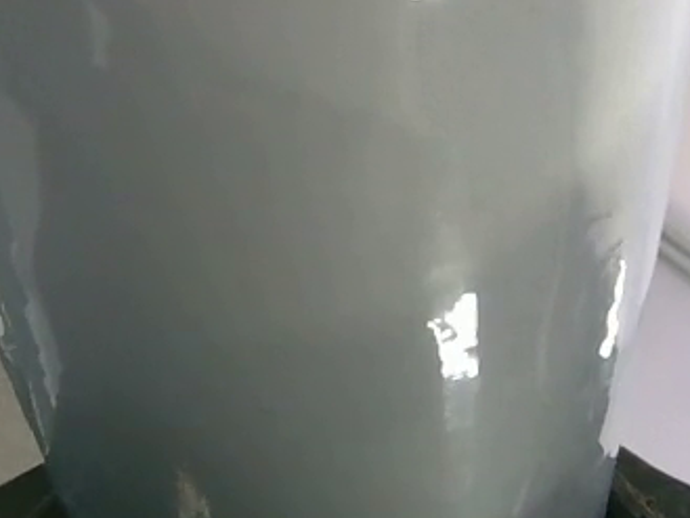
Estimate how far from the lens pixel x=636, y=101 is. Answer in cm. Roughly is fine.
approximately 7 centimetres
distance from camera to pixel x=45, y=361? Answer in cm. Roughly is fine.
approximately 7 centimetres
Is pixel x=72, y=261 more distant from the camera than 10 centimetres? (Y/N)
N
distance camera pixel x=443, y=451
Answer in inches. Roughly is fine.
approximately 3 inches
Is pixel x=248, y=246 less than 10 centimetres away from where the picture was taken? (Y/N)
Y
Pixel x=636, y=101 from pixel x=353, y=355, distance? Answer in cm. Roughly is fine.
approximately 3 centimetres
